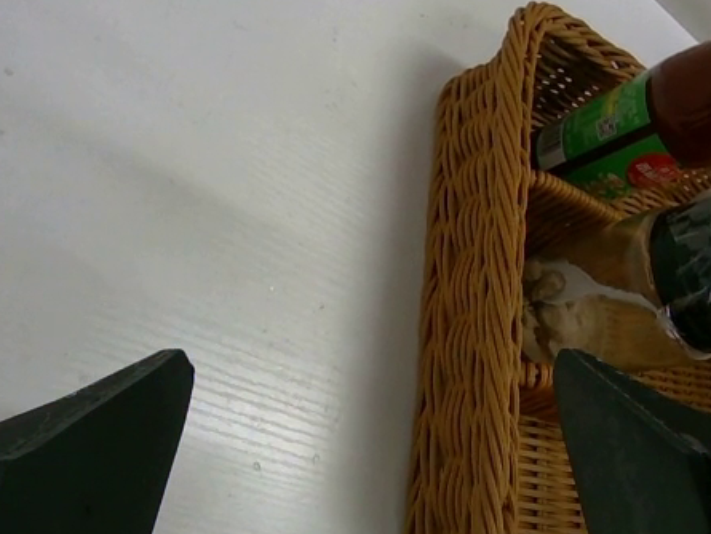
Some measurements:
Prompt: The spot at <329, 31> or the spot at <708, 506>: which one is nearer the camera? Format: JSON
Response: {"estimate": "spot at <708, 506>"}

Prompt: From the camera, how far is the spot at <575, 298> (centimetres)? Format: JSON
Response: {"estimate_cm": 27.2}

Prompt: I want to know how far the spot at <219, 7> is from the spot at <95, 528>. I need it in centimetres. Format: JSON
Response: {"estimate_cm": 23.5}

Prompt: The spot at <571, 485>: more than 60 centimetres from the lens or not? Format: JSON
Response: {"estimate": false}

